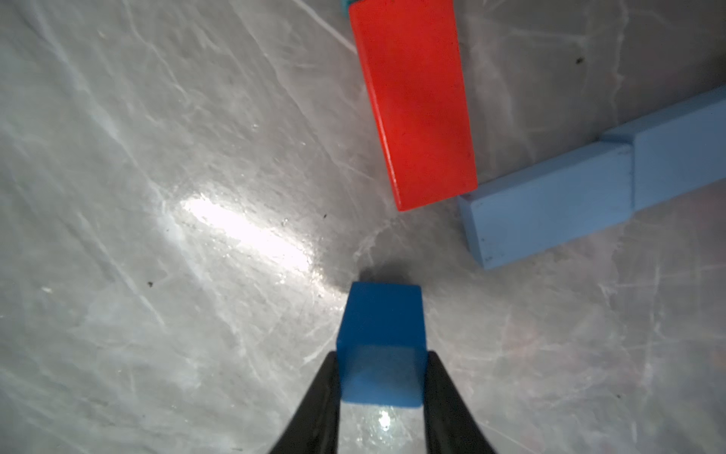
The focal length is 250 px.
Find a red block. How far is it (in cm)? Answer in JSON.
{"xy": [404, 32], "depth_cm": 7.4}
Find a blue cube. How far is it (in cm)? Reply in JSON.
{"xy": [381, 336], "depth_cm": 8.7}
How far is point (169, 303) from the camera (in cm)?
11.2
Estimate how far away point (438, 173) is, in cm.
8.7
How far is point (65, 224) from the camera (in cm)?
9.9
